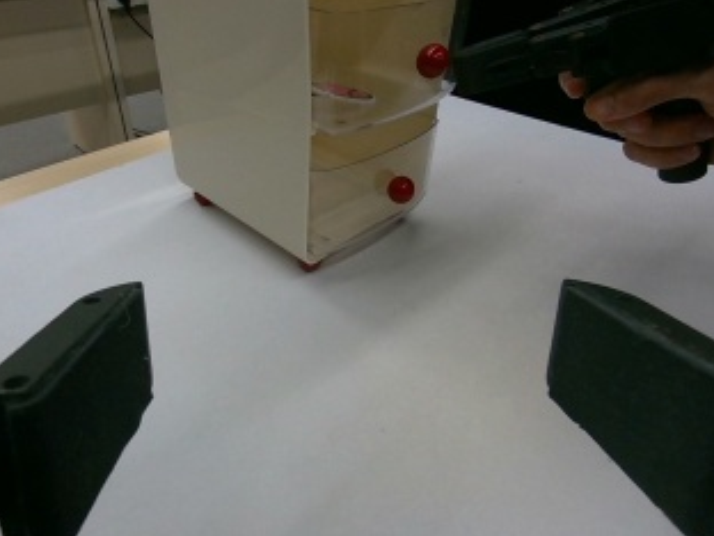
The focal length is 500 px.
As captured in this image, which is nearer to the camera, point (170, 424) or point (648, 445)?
point (648, 445)

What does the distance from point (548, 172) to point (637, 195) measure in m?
0.076

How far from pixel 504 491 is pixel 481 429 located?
0.032 meters

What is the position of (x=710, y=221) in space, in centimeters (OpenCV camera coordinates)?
(28.4, -3.8, 42.8)

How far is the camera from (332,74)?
0.253 metres

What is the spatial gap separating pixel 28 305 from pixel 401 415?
23.5cm

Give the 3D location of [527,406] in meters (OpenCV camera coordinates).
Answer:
(0.085, 0.070, 0.259)

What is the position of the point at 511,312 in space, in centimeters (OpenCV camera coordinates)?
(9.4, 2.8, 31.7)

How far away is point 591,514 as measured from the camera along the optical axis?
0.216 metres

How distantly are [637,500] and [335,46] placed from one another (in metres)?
0.247

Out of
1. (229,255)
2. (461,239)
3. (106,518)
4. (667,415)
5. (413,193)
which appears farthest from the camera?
(461,239)

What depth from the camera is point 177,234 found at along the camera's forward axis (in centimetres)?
36.3

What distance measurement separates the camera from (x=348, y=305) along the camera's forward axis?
0.311 meters

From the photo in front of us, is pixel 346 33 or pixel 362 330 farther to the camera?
pixel 362 330

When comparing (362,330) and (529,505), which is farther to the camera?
(362,330)

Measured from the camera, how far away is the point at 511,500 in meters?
0.217

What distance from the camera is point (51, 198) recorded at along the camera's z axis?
39.5 centimetres

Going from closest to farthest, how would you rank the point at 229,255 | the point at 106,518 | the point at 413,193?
the point at 106,518
the point at 413,193
the point at 229,255

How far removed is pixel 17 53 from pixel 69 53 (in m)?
0.146

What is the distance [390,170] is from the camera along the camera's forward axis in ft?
1.067

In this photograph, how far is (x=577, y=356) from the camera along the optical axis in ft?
0.311

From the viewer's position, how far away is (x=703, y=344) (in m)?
0.078

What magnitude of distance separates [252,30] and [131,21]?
1551mm
